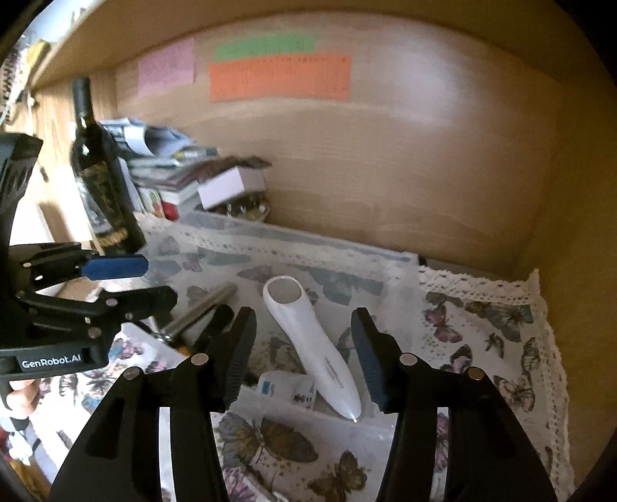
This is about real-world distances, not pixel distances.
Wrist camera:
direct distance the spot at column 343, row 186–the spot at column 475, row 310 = 24.4 centimetres
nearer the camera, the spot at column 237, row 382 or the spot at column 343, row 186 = the spot at column 237, row 382
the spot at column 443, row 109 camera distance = 21.3 centimetres
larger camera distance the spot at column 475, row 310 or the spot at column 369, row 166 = the spot at column 369, row 166
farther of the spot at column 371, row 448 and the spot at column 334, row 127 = the spot at column 334, row 127
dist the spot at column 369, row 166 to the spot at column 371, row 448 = 31.2 centimetres
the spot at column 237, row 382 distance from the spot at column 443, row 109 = 33.0 centimetres
